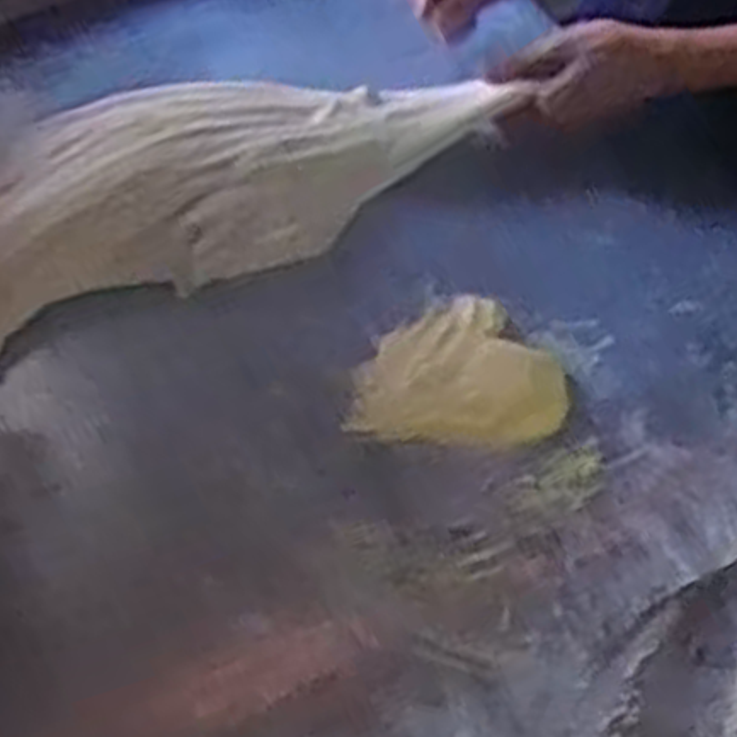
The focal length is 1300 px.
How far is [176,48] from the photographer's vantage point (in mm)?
1108

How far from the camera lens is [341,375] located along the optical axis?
31.85 inches

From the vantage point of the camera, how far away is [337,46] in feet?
3.78

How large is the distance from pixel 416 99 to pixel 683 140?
19.0cm

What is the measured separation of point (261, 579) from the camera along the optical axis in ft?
2.34

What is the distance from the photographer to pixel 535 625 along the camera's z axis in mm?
663

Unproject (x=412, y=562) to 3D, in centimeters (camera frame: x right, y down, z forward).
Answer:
(2.4, 10.5, 70.1)

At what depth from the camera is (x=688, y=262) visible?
0.86 meters

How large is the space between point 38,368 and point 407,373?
23.3 cm

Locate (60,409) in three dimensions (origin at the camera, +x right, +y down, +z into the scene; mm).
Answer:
(-184, 27, 822)

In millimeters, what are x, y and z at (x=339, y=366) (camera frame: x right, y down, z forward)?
(-17, 0, 815)

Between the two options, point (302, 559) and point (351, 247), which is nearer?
point (302, 559)

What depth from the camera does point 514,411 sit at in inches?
29.59

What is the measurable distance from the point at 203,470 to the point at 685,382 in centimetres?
28.7

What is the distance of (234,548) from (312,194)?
0.27 metres

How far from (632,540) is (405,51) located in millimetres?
587

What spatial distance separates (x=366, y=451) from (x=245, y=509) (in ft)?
0.25

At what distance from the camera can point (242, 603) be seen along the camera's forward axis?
70.4 cm

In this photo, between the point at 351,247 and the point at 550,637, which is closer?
the point at 550,637

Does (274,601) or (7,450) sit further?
(7,450)

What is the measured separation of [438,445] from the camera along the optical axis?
746 millimetres
